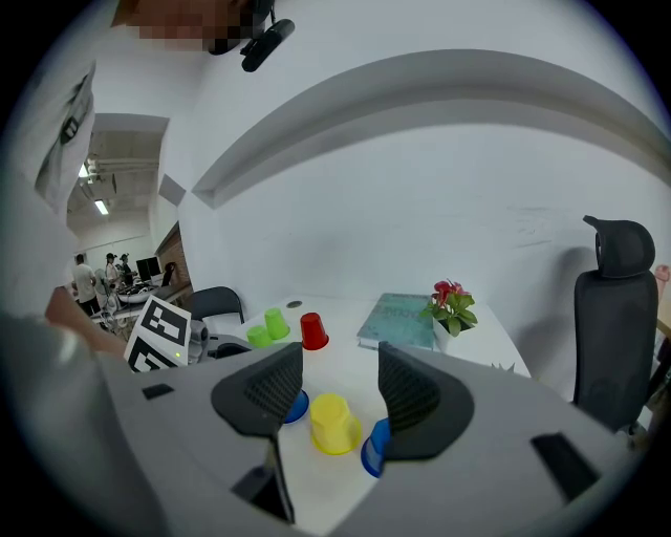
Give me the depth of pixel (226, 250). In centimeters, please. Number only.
96.2

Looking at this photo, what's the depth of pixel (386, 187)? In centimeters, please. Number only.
46.1

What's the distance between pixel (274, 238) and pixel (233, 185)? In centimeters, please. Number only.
47.3

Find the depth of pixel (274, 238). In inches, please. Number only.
28.5

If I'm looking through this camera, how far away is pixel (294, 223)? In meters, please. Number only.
0.650

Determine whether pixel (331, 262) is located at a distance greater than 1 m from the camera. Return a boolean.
False

